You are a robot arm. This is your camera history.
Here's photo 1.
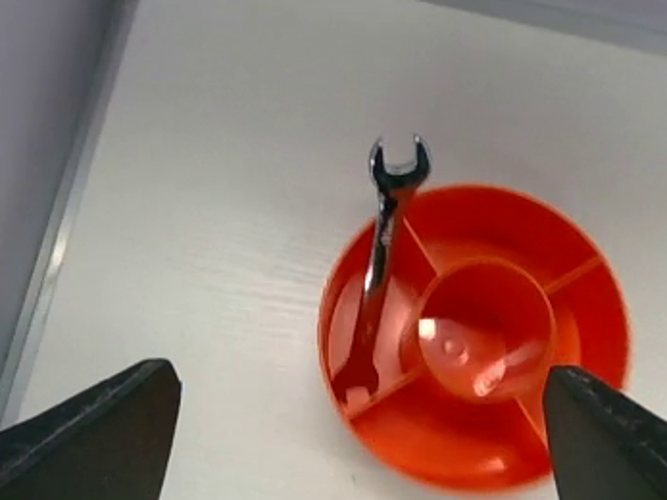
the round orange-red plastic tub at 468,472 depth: 38 centimeters
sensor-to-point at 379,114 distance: 48 centimeters
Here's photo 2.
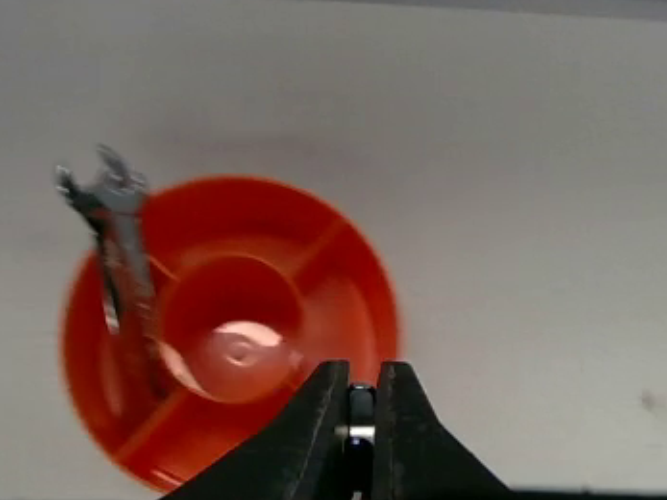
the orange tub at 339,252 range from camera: 36 centimeters
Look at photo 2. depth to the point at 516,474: 42 centimeters
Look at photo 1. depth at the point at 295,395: 44 centimeters
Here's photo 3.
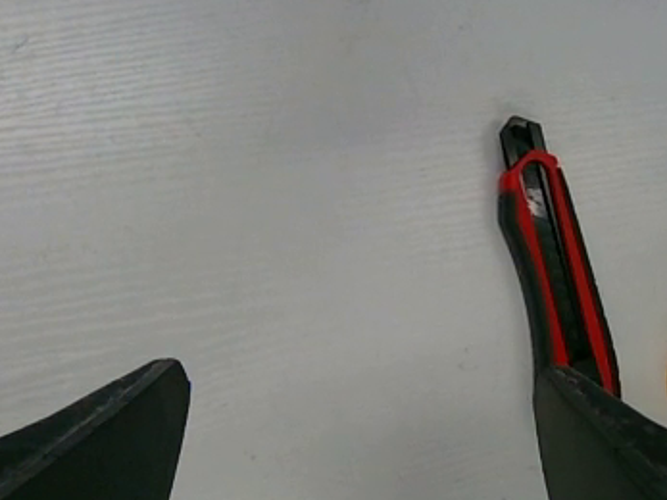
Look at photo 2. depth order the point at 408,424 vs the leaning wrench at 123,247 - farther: the leaning wrench at 123,247
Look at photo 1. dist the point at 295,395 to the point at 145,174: 16 centimeters
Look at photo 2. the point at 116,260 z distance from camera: 33 centimeters
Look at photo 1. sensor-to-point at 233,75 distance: 49 centimeters
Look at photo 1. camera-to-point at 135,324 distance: 45 centimeters
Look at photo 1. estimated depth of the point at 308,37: 49 centimeters
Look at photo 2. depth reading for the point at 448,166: 46 centimeters
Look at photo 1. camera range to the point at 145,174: 47 centimeters
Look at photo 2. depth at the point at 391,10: 49 centimeters
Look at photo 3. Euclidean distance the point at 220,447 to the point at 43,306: 9 centimeters
